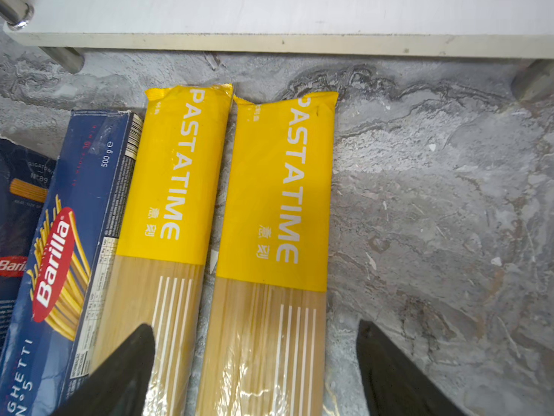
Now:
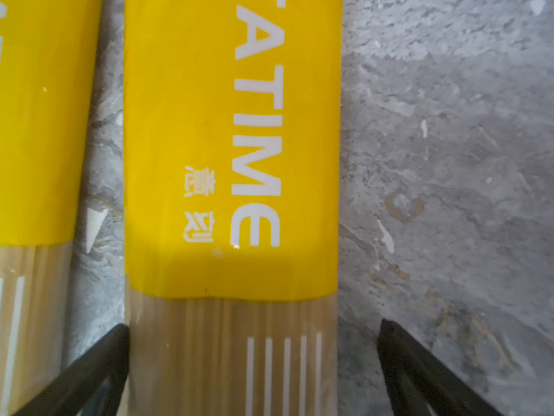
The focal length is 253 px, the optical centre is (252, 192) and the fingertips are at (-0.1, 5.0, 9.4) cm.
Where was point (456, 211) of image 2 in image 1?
[407, 246]
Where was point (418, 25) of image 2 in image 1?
[376, 157]
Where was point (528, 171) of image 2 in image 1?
[441, 225]
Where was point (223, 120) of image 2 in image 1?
[276, 207]
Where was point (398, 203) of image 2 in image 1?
[376, 243]
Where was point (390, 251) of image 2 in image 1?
[374, 269]
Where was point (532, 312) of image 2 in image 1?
[456, 301]
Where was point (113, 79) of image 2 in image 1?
[225, 184]
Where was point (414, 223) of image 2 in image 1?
[385, 253]
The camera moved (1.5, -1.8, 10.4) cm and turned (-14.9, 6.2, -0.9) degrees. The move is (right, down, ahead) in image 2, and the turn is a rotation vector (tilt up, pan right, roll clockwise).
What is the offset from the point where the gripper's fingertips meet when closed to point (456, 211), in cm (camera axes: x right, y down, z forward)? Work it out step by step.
Same point in image 1: (407, 246)
Lens distortion: small
Corrected for the turn = (407, 246) rotated by (14.9, -6.2, 0.9) degrees = (368, 180)
Disparity in x = 368 - 456 = -88 px
Pixels from centre = 368 - 252 = 116 px
Depth = (focal length × move right - pixels from centre × move ahead) / disparity = (253 × 1.5 - 116 × 10.4) / (-88) = (379.5 - 1206.4) / (-88) = -826.9 / (-88) = 9.4 cm
Right of the camera = (x - centre x) × depth / focal length = (456 - 252) × 9.4 / 253 = 7.6 cm
Down from the camera = (y - centre y) × depth / focal length = (211 - 192) × 9.4 / 253 = 0.7 cm
Offset = (right, down, depth) - fingertips = (7.6, 0.7, 9.4) - (-0.1, 5.0, 9.4) = (7.7, -4.3, 0.0) cm
Would closing now pinch that exact spot? no
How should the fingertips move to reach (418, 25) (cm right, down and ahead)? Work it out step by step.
Same point in image 1: (376, 157)
Lens distortion: small
Corrected for the turn = (376, 157) rotated by (14.9, -6.2, 0.9) degrees = (352, 91)
Disparity in x = 352 - 418 = -66 px
Pixels from centre = 352 - 252 = 100 px
Depth = (focal length × move right - pixels from centre × move ahead) / disparity = (253 × 1.5 - 100 × 10.4) / (-66) = (379.5 - 1040) / (-66) = -660.5 / (-66) = 10.0 cm
Right of the camera ≈ 6.6 cm
Down from the camera ≈ -6.2 cm
Offset = (right, down, depth) - fingertips = (6.6, -6.2, 10.0) - (-0.1, 5.0, 9.4) = (6.7, -11.2, 0.6) cm
Would closing now pinch that exact spot? no
